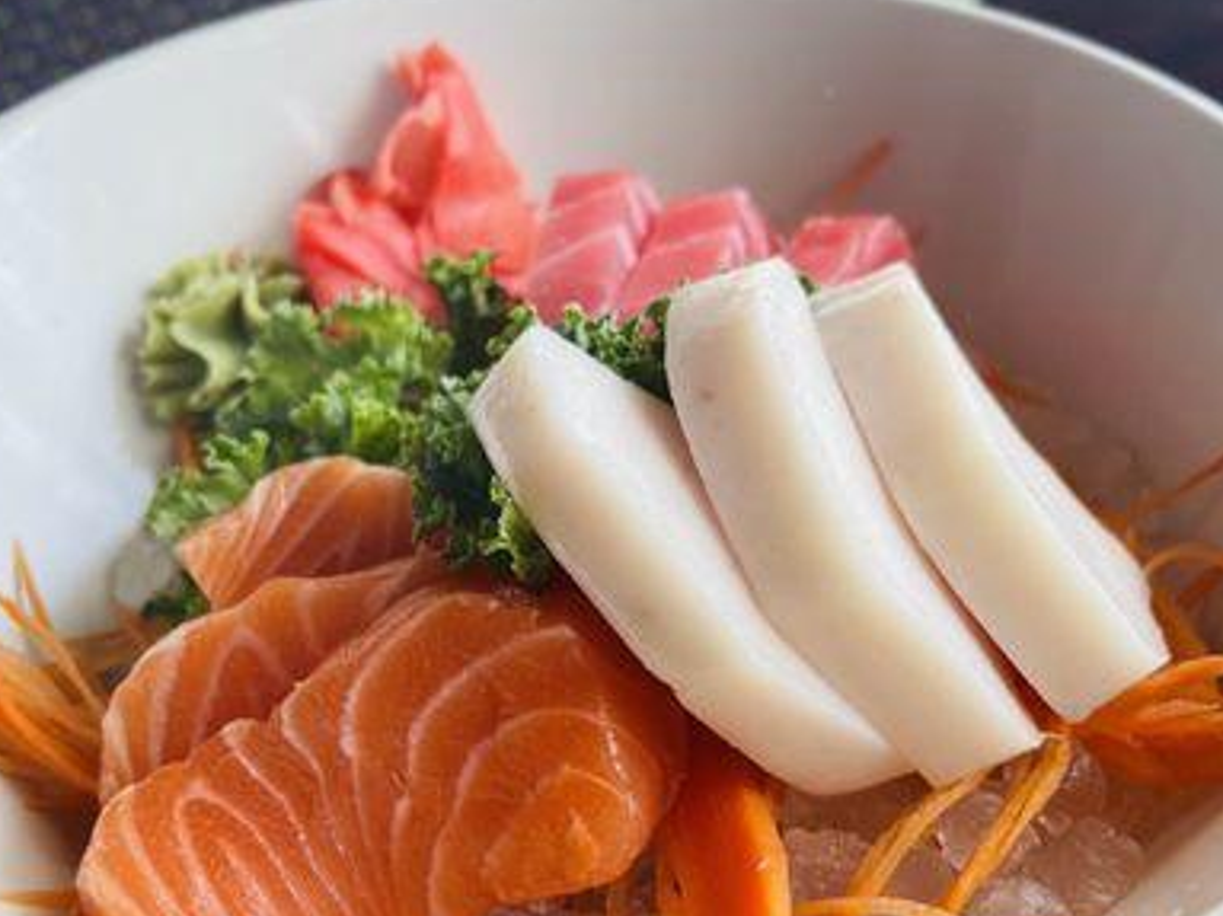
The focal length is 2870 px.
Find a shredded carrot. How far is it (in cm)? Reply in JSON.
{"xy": [956, 898], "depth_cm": 30.4}
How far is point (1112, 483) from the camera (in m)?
0.383
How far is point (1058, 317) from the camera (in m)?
0.404
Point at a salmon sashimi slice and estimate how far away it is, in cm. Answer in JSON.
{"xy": [384, 805], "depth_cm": 31.0}
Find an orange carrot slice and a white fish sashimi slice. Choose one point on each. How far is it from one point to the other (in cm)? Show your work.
Orange carrot slice: pixel (729, 898), depth ~ 30.0 cm
White fish sashimi slice: pixel (828, 528), depth ~ 30.6 cm
Gap across the image ~ 4.0 cm
Depth gap = 30.6 - 30.0 = 0.6 cm
Total distance = sqrt(gap across the image**2 + depth gap**2) = sqrt(4.0**2 + 0.6**2) = 4.0 cm
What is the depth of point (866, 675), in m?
0.308
